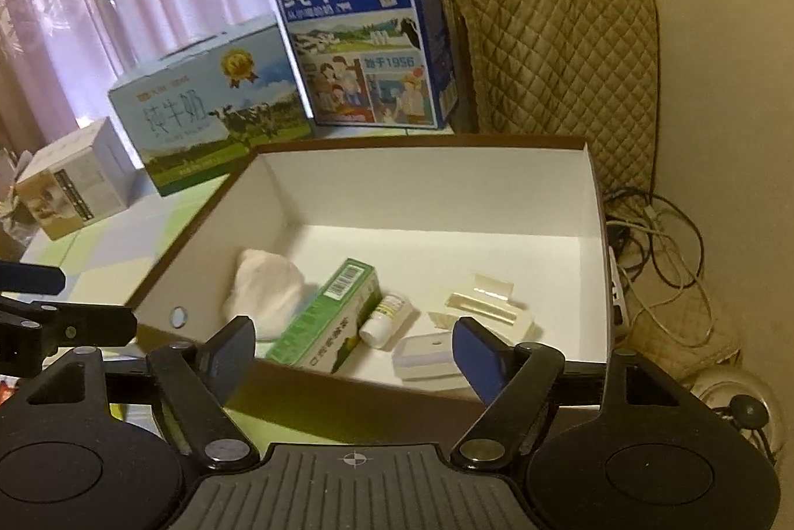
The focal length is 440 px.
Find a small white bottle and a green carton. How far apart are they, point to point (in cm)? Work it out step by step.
Small white bottle: at (385, 317), depth ~ 36.4 cm
Green carton: at (331, 321), depth ~ 33.7 cm
Difference across the image ~ 4.4 cm
Depth difference = 36.4 - 33.7 = 2.7 cm
Total distance = sqrt(difference across the image**2 + depth difference**2) = sqrt(4.4**2 + 2.7**2) = 5.2 cm
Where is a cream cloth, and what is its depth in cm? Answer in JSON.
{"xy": [265, 286], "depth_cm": 40.6}
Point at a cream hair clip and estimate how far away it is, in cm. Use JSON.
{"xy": [489, 303], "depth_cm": 34.1}
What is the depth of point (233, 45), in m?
0.560
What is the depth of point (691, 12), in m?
0.517
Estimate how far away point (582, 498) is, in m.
0.043
